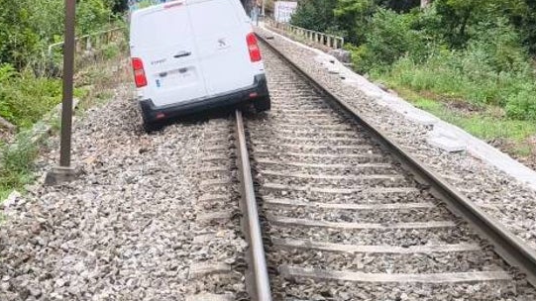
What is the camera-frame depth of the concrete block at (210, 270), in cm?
532.8
